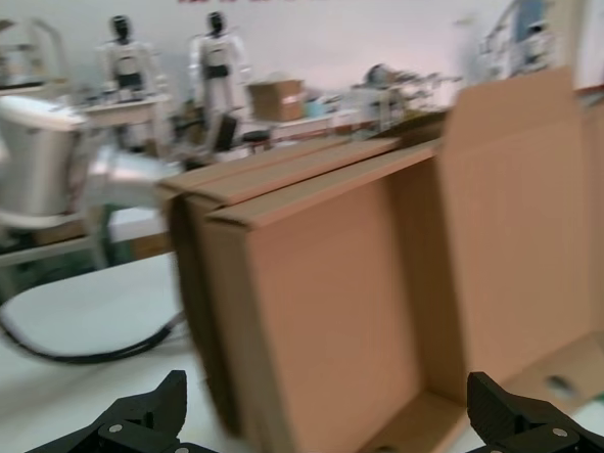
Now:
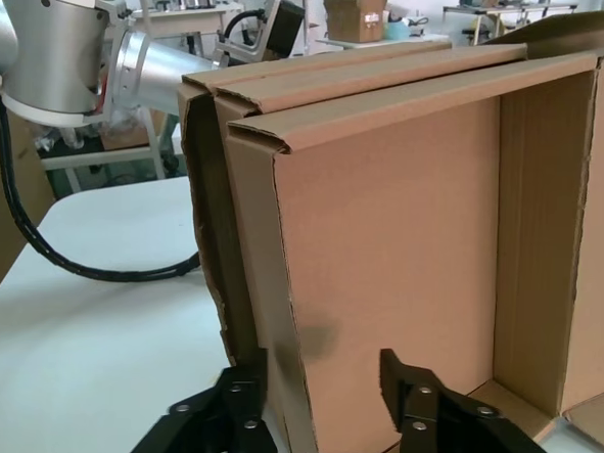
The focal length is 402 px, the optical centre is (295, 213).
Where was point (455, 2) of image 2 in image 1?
[361, 80]
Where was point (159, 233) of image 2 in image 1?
[122, 315]
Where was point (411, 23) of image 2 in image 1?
[326, 101]
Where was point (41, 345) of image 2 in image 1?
[23, 433]
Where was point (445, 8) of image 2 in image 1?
[353, 87]
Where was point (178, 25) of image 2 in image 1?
[108, 117]
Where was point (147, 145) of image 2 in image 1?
[83, 236]
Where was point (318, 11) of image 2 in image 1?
[240, 96]
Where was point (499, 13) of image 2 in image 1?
[398, 88]
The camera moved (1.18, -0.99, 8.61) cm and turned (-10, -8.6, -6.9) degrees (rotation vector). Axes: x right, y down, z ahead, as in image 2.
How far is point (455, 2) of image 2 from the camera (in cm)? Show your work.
In image 1: (361, 80)
Lens distortion: small
Corrected for the turn = (361, 80) rotated by (10, 8.6, 6.9) degrees = (455, 3)
Disparity in y = 3 − 2 = 1 px, too small to triangulate
Depth by eye ≈ 436.4 cm
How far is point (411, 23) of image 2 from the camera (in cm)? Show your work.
In image 1: (326, 101)
Lens distortion: small
Corrected for the turn = (326, 101) rotated by (10, 8.6, 6.9) degrees = (411, 25)
Disparity in y = 25 − 23 = 2 px, too small to triangulate
Depth by eye ≈ 284.2 cm
